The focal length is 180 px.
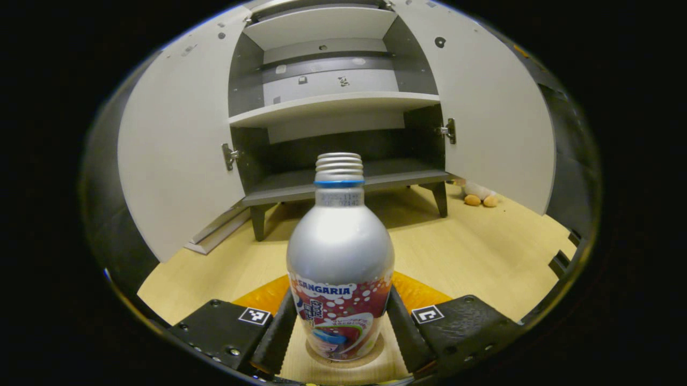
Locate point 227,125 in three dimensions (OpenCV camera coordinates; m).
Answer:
(-0.231, -0.160, 0.261)

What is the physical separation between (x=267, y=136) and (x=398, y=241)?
0.499 m

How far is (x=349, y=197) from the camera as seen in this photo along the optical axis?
86mm

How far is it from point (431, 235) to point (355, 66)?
0.632 m

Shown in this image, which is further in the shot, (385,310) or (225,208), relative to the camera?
(225,208)

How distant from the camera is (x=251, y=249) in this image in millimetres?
336

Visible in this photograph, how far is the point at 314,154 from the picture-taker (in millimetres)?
520

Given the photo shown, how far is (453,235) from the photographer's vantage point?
0.276 m

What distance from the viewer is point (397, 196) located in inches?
18.98

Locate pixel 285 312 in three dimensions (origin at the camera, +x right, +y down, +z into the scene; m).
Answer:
(-0.034, 0.079, 0.075)

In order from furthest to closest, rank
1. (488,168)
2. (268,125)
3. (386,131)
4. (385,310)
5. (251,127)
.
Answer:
1. (386,131)
2. (268,125)
3. (251,127)
4. (488,168)
5. (385,310)

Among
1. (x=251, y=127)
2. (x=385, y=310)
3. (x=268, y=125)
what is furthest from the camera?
(x=268, y=125)

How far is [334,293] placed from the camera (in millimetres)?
66

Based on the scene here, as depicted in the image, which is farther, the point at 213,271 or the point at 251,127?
the point at 251,127

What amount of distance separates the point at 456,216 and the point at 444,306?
1.117 ft

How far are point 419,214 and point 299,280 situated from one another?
0.360 m

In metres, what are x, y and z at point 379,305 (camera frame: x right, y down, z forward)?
(0.021, 0.072, 0.078)

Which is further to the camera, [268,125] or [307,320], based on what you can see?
[268,125]

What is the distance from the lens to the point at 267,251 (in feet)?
1.075

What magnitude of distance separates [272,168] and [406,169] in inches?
15.86

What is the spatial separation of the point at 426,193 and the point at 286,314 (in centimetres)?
49.4

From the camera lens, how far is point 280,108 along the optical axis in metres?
0.257

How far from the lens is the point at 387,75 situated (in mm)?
456
